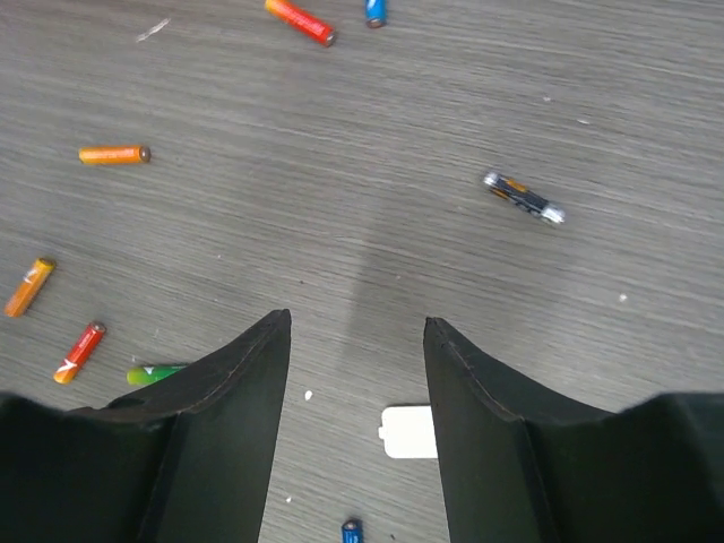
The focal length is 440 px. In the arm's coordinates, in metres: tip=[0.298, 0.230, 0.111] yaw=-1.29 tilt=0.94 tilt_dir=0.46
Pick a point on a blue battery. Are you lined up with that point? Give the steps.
Blue battery: pixel (347, 526)
Spot straight below the gripper: (398, 312)
Offset right in the picture ~ -0.027 m
Offset up in the picture ~ -0.117 m
Picture right, in the arm's axes = (cos(yaw), sin(yaw)) = (cos(-1.29), sin(-1.29)) = (0.277, -0.961)
Picture up, in the arm's axes = (-sin(yaw), cos(yaw)) = (0.961, 0.277)
Move = offset right * picture right + offset up * picture up = -0.027 * (0.277, -0.961) + (-0.117) * (0.961, 0.277) = (-0.120, -0.006) m
Goal = tip + move = (0.298, 0.230) + (-0.120, -0.006) = (0.178, 0.224) m
Length of the move = sqrt((-0.120)**2 + (-0.006)**2) = 0.120 m
Lined up (within 0.02 m)? 0.120 >= 0.02, so no
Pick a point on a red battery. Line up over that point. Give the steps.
Red battery: pixel (88, 339)
Spot straight below the gripper: (398, 312)
Offset right in the picture ~ -0.187 m
Offset up in the picture ~ -0.020 m
Picture right, in the arm's axes = (cos(yaw), sin(yaw)) = (cos(-1.29), sin(-1.29)) = (0.277, -0.961)
Picture up, in the arm's axes = (-sin(yaw), cos(yaw)) = (0.961, 0.277)
Move = offset right * picture right + offset up * picture up = -0.187 * (0.277, -0.961) + (-0.020) * (0.961, 0.277) = (-0.071, 0.174) m
Goal = tip + move = (0.298, 0.230) + (-0.071, 0.174) = (0.227, 0.404) m
Length of the move = sqrt((-0.071)**2 + 0.174**2) = 0.188 m
Already lined up (within 0.02 m)? 0.188 >= 0.02, so no
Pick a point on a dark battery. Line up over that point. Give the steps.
Dark battery: pixel (501, 186)
Spot straight below the gripper: (398, 312)
Offset right in the picture ~ 0.054 m
Offset up in the picture ~ 0.064 m
Picture right, in the arm's axes = (cos(yaw), sin(yaw)) = (cos(-1.29), sin(-1.29)) = (0.277, -0.961)
Picture up, in the arm's axes = (-sin(yaw), cos(yaw)) = (0.961, 0.277)
Move = offset right * picture right + offset up * picture up = 0.054 * (0.277, -0.961) + 0.064 * (0.961, 0.277) = (0.076, -0.034) m
Goal = tip + move = (0.298, 0.230) + (0.076, -0.034) = (0.374, 0.196) m
Length of the move = sqrt(0.076**2 + (-0.034)**2) = 0.083 m
Already lined up (within 0.02 m)? 0.083 >= 0.02, so no
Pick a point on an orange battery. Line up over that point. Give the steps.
Orange battery: pixel (43, 266)
Spot straight below the gripper: (398, 312)
Offset right in the picture ~ -0.220 m
Offset up in the picture ~ 0.025 m
Picture right, in the arm's axes = (cos(yaw), sin(yaw)) = (cos(-1.29), sin(-1.29)) = (0.277, -0.961)
Picture up, in the arm's axes = (-sin(yaw), cos(yaw)) = (0.961, 0.277)
Move = offset right * picture right + offset up * picture up = -0.220 * (0.277, -0.961) + 0.025 * (0.961, 0.277) = (-0.037, 0.218) m
Goal = tip + move = (0.298, 0.230) + (-0.037, 0.218) = (0.261, 0.448) m
Length of the move = sqrt((-0.037)**2 + 0.218**2) = 0.221 m
Already lined up (within 0.02 m)? 0.221 >= 0.02, so no
